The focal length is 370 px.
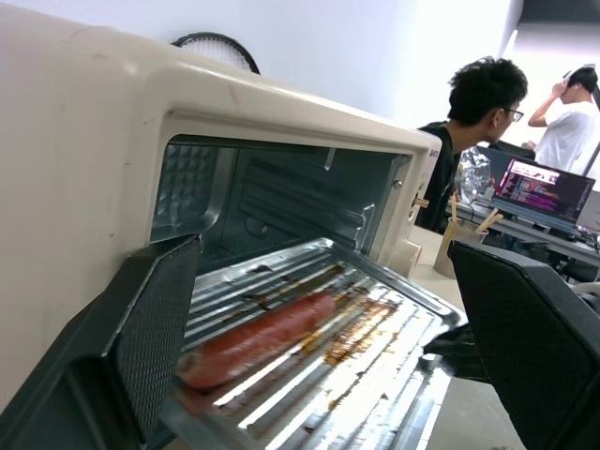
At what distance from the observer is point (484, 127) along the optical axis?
1112 millimetres

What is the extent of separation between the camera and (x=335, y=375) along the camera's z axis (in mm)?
206

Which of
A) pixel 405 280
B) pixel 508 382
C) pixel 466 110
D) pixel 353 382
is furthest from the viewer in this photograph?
pixel 466 110

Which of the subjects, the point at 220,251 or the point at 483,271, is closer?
the point at 483,271

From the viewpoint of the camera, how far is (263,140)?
138 millimetres

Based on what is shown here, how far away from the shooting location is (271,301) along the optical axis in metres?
0.246

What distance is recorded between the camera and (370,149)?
223mm

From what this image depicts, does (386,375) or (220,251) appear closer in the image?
(386,375)

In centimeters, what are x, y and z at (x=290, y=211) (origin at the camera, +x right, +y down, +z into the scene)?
(-1.0, -1.6, 40.2)

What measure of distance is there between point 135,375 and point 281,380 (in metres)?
0.139

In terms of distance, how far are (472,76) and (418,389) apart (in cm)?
110.4

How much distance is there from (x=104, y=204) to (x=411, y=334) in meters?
0.234

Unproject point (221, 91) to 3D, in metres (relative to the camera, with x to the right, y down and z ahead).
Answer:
(-0.022, -0.038, 0.105)

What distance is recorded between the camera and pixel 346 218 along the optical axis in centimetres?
37.3

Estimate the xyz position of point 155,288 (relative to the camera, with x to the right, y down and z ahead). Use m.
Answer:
(-0.029, 0.013, 0.074)

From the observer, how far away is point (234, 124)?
0.118m

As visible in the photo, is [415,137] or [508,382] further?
[415,137]

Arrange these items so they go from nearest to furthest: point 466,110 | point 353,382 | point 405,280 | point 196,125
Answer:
point 196,125 < point 353,382 < point 405,280 < point 466,110

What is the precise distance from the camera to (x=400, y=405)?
0.657 ft

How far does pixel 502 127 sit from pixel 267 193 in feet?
3.271

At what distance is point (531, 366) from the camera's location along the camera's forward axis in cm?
6.8

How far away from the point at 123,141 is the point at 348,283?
0.243m
